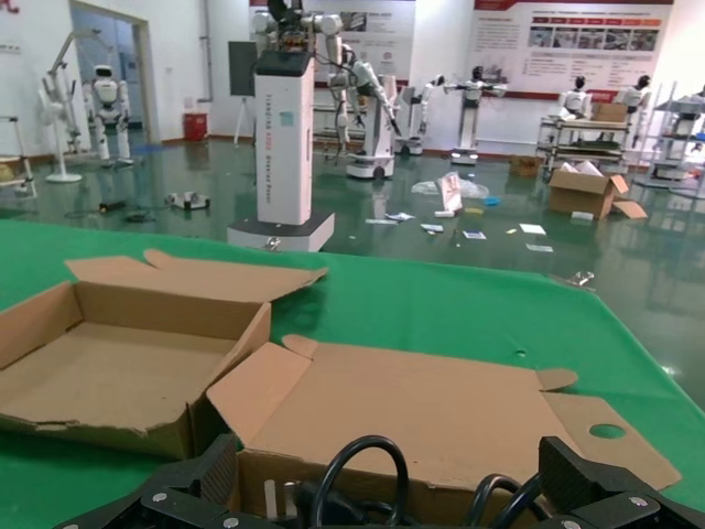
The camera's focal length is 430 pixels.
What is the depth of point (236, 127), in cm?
704.0
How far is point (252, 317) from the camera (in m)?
0.49
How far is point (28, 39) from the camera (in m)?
4.68
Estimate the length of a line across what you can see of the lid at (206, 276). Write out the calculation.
Real size ≈ 30.1 cm
Edge pixels: (67, 261), (301, 287)
Size in pixels = sqrt((301 - 67)^2 + (287 - 261)^2) = 235 px
